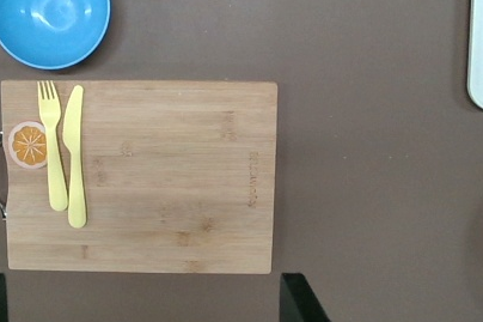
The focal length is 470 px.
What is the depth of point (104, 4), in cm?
51.4
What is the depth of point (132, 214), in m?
0.57
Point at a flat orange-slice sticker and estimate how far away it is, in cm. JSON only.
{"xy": [28, 145], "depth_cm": 55.5}
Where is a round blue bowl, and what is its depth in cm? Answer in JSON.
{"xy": [48, 6], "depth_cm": 53.8}
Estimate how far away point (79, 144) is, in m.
0.55
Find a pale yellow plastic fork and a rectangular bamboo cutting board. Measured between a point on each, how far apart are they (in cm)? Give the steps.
Pale yellow plastic fork: pixel (53, 153), depth ≈ 55.2 cm
Rectangular bamboo cutting board: pixel (170, 175), depth ≈ 55.8 cm
Difference in the image plane ≈ 14.2 cm
Depth difference = 55.8 − 55.2 = 0.6 cm
Distance = √(difference in the image plane² + depth difference²) = √(14.2² + 0.6²) = 14.2 cm
